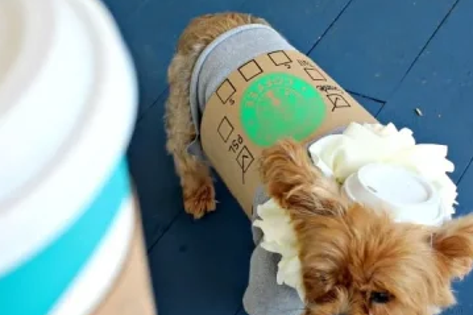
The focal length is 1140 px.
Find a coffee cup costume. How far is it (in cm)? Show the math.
Pixel: (335, 137)
Edges: (206, 48), (427, 224)
Size in the image = sqrt((427 - 206)^2 + (224 - 48)^2) = 283 px
Real size ≈ 27.6 cm
Distance from the camera = focal length * real size / size in the image = 1140 * 27.6 / 283 = 111.2 cm
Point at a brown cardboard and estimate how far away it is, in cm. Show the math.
Pixel: (272, 111)
Edges: (207, 156), (330, 77)
Size in the image = sqrt((330 - 207)^2 + (156 - 77)^2) = 146 px
Real size ≈ 14.4 cm
Distance from the camera = focal length * real size / size in the image = 1140 * 14.4 / 146 = 112.4 cm
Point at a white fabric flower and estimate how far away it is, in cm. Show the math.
Pixel: (347, 165)
Edges: (262, 239), (444, 146)
Size in the image = sqrt((444 - 262)^2 + (239 - 146)^2) = 204 px
Real size ≈ 18.6 cm
Distance from the camera = focal length * real size / size in the image = 1140 * 18.6 / 204 = 103.9 cm
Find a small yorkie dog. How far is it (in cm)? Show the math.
Pixel: (340, 232)
Edges: (169, 82), (443, 309)
Size in the image = sqrt((443 - 169)^2 + (309 - 82)^2) = 356 px
Real size ≈ 32.4 cm
Distance from the camera = focal length * real size / size in the image = 1140 * 32.4 / 356 = 103.8 cm
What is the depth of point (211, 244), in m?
1.30
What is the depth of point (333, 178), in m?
1.04
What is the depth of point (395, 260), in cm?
101.6
